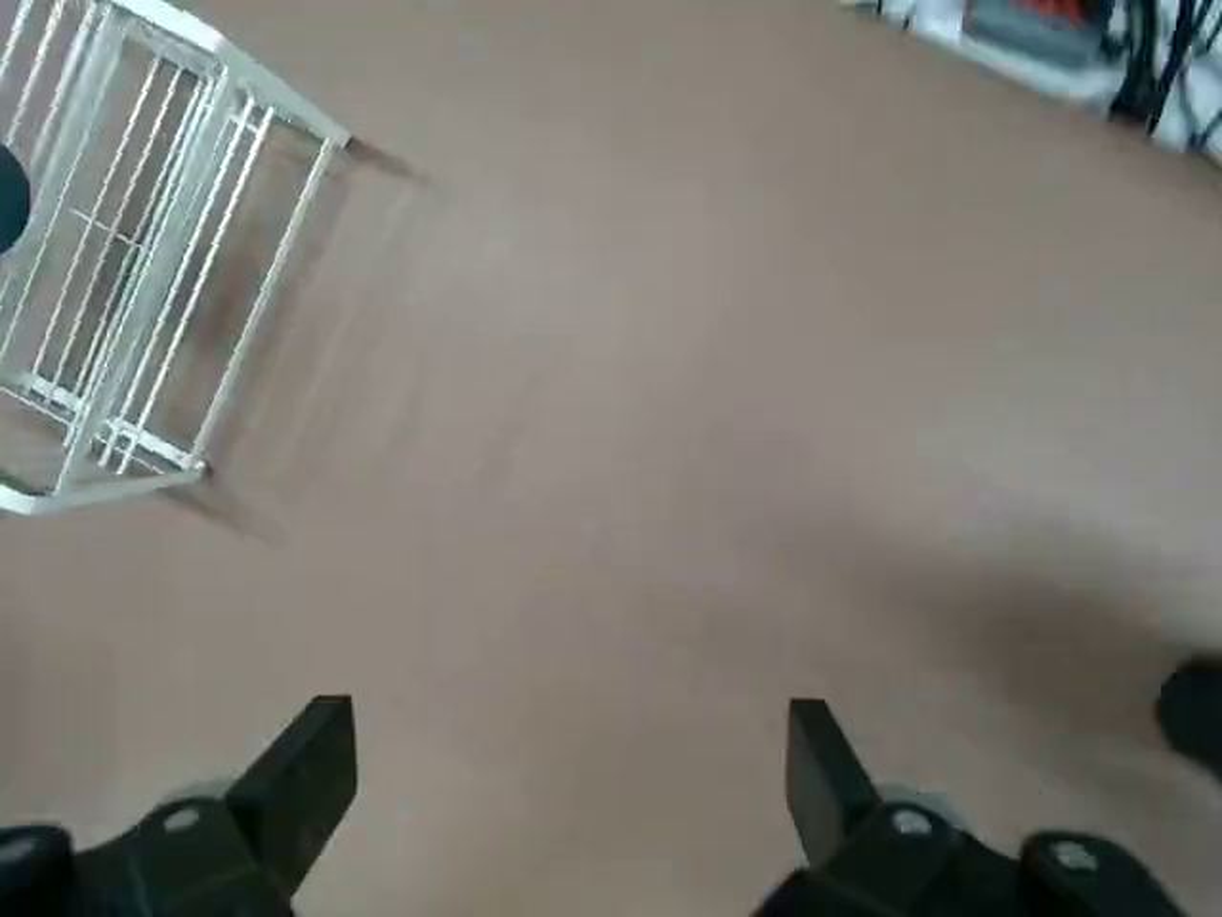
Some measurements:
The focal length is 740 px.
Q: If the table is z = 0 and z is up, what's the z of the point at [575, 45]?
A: about 0.0 cm
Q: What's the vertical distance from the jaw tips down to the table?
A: about 45.2 cm
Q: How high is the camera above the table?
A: about 60.1 cm
